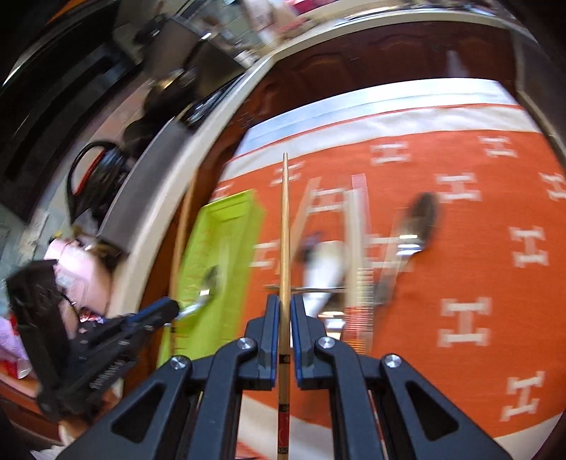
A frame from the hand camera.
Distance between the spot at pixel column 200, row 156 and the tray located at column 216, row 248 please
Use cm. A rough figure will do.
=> 26 cm
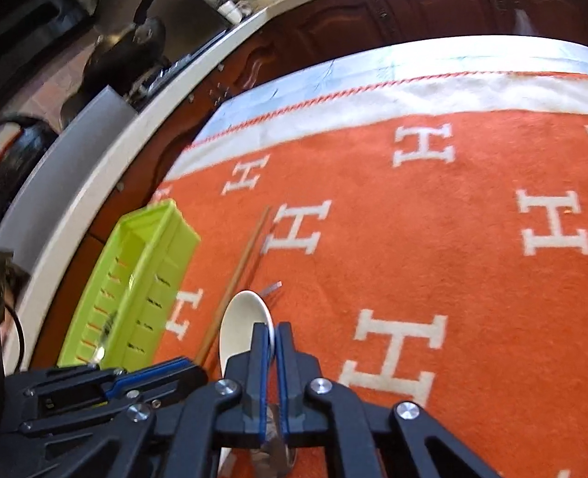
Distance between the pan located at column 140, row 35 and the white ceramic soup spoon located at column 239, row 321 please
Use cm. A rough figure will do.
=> 72 cm
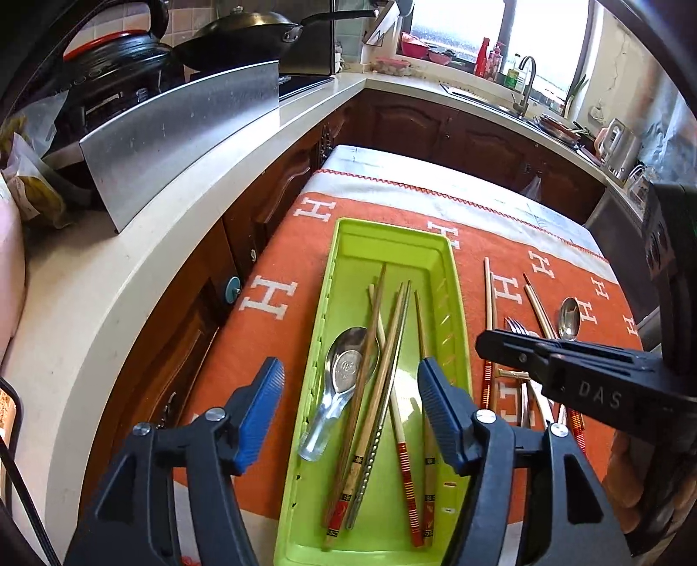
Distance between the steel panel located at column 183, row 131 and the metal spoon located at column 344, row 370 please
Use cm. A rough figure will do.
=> 27 cm
